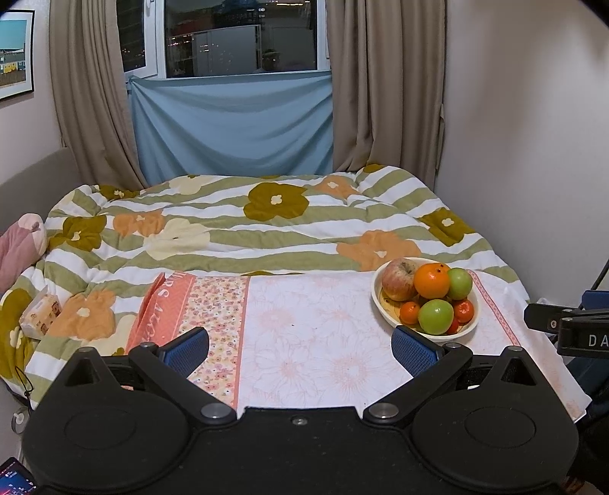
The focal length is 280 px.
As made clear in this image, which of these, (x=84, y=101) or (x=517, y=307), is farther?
(x=84, y=101)

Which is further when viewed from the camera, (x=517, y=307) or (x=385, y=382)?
(x=517, y=307)

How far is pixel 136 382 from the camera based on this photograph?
8.6cm

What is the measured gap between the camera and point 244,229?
0.992m

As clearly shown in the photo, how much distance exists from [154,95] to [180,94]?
0.157 metres

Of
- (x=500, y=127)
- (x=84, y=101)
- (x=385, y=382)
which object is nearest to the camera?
(x=385, y=382)

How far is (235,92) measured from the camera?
1318mm

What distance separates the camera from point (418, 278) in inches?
15.71

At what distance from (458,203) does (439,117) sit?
493 mm

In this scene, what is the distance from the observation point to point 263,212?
1.067 m

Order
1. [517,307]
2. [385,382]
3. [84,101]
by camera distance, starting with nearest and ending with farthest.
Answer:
[385,382], [517,307], [84,101]

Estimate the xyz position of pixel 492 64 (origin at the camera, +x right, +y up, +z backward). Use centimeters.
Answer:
(85.0, 88.6, -79.3)

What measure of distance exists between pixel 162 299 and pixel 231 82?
133.6cm

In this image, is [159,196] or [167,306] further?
[159,196]

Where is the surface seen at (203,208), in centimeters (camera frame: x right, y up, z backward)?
(-40.2, 23.4, -111.5)

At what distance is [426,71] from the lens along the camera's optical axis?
1.145m

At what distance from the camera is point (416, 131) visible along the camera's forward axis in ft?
4.475

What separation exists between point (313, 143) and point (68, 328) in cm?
149.8

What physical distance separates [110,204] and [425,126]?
5.543 feet

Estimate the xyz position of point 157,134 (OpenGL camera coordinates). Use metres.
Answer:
(-0.828, 0.759, -1.374)

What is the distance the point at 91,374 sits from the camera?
0.075 meters

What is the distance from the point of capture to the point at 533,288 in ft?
2.818

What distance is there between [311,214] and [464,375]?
961 millimetres
